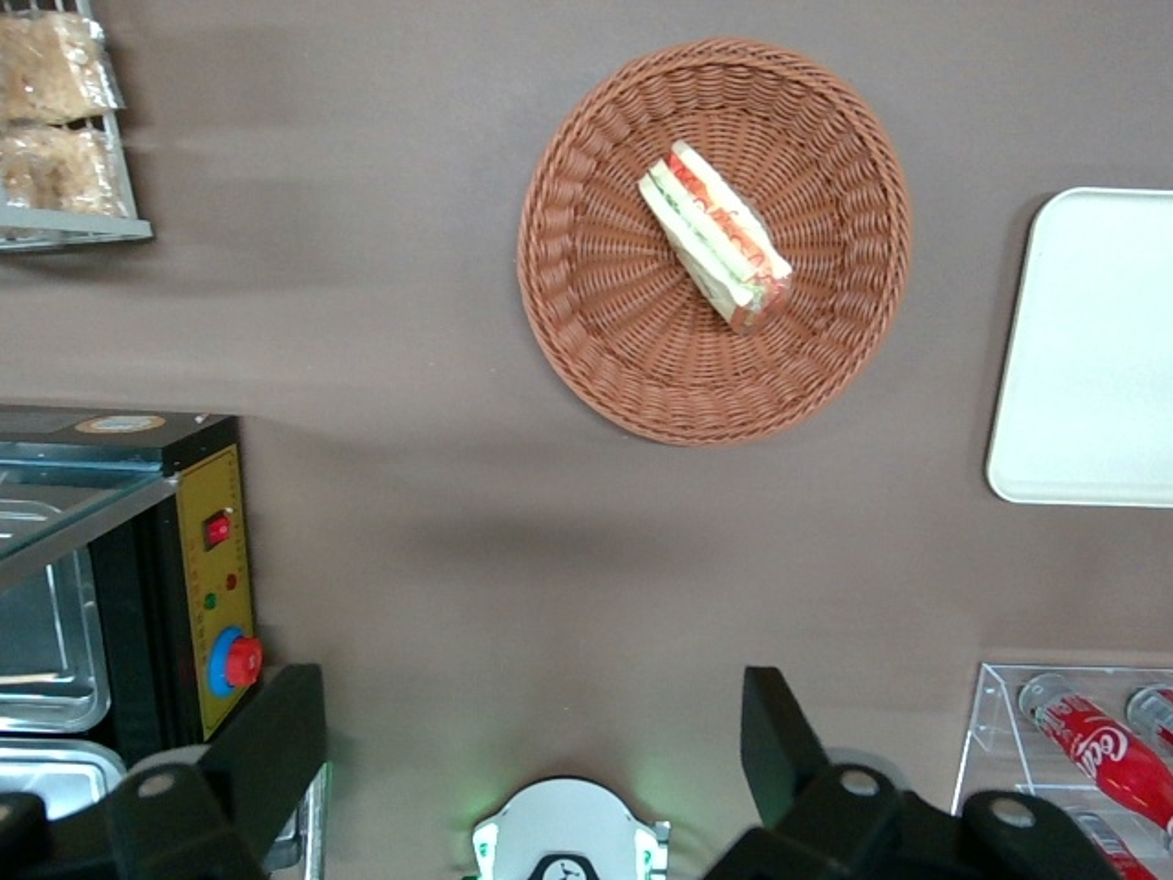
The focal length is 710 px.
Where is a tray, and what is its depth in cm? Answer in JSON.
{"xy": [1085, 404], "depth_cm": 61.6}
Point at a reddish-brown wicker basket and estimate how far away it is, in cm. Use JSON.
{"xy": [633, 338], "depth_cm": 58.9}
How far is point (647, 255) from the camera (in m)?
0.575
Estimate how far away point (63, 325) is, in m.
0.596
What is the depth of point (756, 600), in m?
0.662
